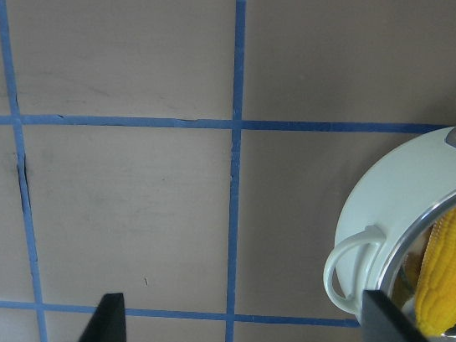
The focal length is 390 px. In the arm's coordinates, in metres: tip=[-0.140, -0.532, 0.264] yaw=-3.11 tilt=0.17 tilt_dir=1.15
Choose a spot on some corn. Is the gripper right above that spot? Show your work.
Corn: pixel (446, 282)
Spot straight below the gripper: (240, 151)
Gap right in the image ~ 0.183 m
Gap up in the image ~ -0.096 m
Image right, in the arm's axes = (cos(yaw), sin(yaw)) = (cos(-3.11), sin(-3.11)) = (-1.000, -0.032)
Image up, in the arm's axes = (-sin(yaw), cos(yaw)) = (0.032, -1.000)
Move = gap right * image right + gap up * image up = 0.183 * (-1.000, -0.032) + (-0.096) * (0.032, -1.000) = (-0.186, 0.090) m
Goal = tip + move = (-0.140, -0.532) + (-0.186, 0.090) = (-0.326, -0.442) m
Distance to move = sqrt((-0.186)**2 + 0.090**2) = 0.207 m
Lined up (within 0.02 m)? 0.207 >= 0.02, so no
